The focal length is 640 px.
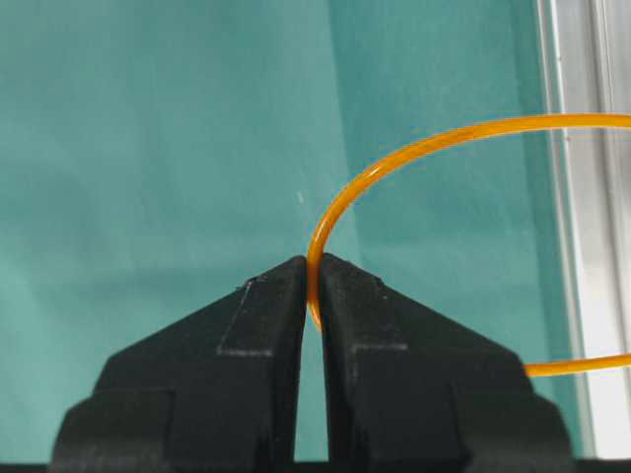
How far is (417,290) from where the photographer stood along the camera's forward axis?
0.29 meters

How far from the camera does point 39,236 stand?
30.8 centimetres

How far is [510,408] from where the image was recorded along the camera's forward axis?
2.90 inches

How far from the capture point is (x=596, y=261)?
0.807 feet

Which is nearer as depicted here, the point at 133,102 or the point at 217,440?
the point at 217,440

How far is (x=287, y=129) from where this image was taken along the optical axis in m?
0.28

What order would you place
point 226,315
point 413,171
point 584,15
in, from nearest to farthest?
point 226,315, point 584,15, point 413,171

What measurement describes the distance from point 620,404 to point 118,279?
22.8cm

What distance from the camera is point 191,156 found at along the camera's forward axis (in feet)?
0.96

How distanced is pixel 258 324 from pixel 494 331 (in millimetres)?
210

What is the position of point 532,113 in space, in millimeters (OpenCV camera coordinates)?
(93, -55, 268)

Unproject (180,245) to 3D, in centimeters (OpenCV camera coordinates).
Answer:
(-6.1, 0.0, 29.9)

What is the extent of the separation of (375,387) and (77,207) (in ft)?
0.85

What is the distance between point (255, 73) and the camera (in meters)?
0.28

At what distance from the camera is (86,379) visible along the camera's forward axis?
317 mm

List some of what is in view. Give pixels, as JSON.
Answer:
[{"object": "rubber", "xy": [393, 158]}]

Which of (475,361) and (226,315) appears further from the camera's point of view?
(226,315)

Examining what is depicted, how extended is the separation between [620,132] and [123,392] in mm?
223
